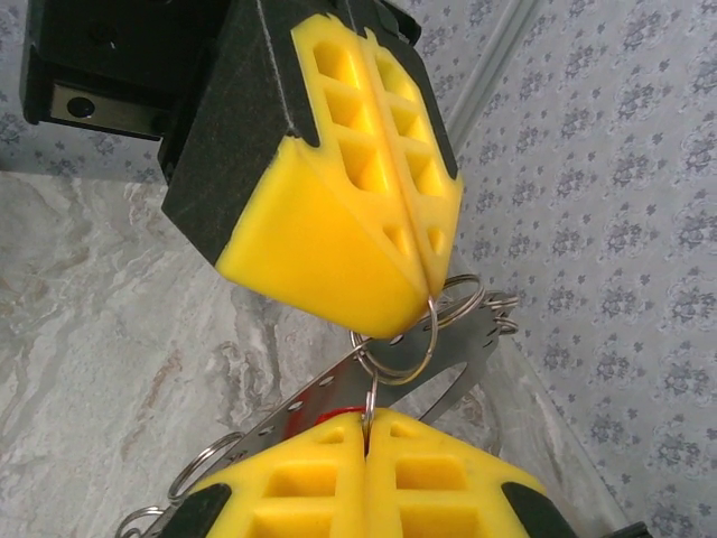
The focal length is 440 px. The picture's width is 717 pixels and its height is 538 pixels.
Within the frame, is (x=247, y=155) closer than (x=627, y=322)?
Yes

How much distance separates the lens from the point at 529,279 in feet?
2.320

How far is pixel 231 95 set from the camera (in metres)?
0.084

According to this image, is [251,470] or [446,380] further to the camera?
[446,380]

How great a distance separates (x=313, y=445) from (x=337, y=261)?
0.107ft

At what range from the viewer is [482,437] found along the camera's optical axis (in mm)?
549

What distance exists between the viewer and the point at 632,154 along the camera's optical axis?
0.564m

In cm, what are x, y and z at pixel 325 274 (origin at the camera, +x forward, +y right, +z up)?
(8.2, -0.6, -0.1)

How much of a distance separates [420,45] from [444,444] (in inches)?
29.35

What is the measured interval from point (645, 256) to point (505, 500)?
1.962ft

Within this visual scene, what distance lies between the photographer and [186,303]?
1.756 feet

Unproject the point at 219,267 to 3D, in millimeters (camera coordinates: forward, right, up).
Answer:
(89, -29, 0)

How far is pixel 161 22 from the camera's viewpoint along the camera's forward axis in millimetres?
98

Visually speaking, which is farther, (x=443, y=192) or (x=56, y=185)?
(x=56, y=185)

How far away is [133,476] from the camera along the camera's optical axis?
387mm

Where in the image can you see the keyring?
(402,356)

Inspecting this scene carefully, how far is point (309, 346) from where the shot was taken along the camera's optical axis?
1.823ft

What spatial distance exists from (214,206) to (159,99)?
4.9cm
